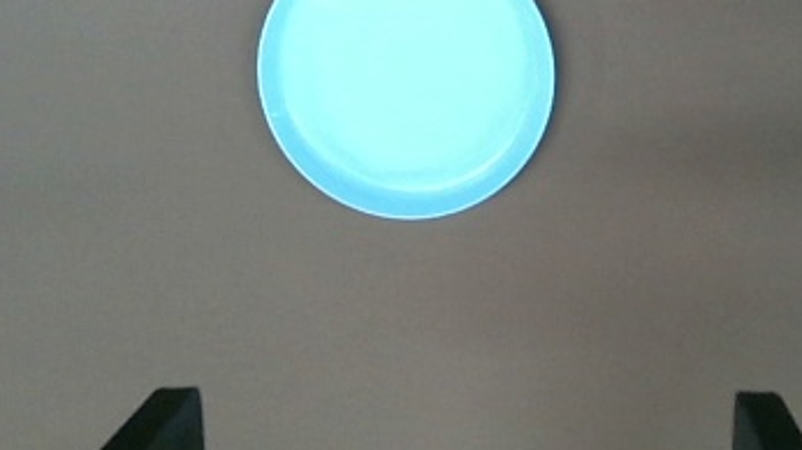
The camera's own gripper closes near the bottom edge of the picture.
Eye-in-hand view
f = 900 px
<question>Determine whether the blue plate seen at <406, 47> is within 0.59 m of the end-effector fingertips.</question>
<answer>Yes.</answer>
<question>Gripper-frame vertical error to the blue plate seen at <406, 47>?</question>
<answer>Up by 0.061 m.</answer>
